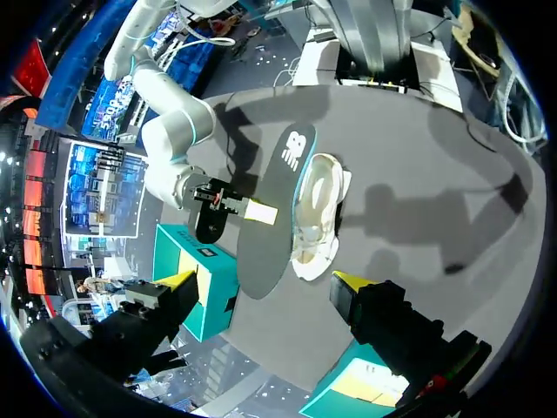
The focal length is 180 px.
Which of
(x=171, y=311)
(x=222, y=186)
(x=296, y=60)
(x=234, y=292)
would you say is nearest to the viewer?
(x=171, y=311)

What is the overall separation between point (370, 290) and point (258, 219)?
0.190m

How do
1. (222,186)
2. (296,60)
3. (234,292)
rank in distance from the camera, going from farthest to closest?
(296,60) → (234,292) → (222,186)

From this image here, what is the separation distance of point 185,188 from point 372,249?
16.47 inches

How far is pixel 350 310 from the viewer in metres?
0.071

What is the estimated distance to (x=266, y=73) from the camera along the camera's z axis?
1567mm

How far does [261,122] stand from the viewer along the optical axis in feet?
1.876

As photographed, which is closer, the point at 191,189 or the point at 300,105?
the point at 191,189

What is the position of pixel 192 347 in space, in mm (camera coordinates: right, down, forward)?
(-1293, 2257, 2161)

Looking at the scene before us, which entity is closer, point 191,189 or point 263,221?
point 263,221

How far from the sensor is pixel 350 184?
0.418 meters

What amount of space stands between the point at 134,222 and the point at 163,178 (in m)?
3.821

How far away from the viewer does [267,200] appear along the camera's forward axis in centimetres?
25.5

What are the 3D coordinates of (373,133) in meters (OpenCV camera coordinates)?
(0.257, -0.189, 0.388)

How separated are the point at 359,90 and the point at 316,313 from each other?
2.082ft

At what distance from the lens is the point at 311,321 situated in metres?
0.432

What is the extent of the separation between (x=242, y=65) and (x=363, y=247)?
7.871 ft

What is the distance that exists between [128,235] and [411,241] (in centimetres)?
455.0

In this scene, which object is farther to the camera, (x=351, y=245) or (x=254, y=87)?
(x=254, y=87)

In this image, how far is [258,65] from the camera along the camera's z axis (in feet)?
5.400

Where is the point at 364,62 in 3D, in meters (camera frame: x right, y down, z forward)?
(0.403, -0.639, 0.538)

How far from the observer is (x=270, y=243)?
0.790 ft

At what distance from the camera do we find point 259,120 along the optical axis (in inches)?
22.72
